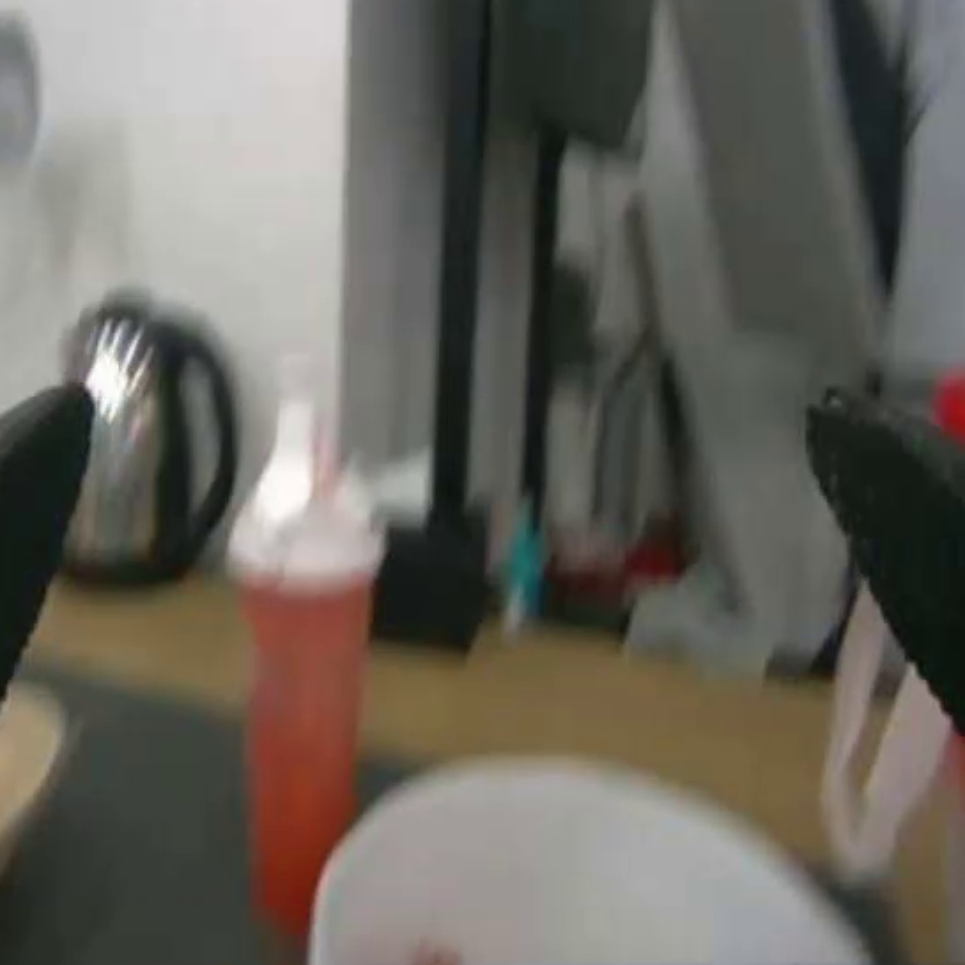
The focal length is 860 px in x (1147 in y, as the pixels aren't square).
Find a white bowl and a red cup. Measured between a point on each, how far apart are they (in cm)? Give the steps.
White bowl: pixel (494, 864), depth ≈ 46.6 cm
Red cup: pixel (312, 629), depth ≈ 46.4 cm
Gap across the image ≈ 13.9 cm
Depth gap = 46.6 - 46.4 = 0.2 cm
Distance = √(gap across the image² + depth gap²) = √(13.9² + 0.2²) = 13.9 cm
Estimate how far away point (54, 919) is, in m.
0.504
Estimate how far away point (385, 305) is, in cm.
101.2
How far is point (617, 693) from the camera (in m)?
0.795
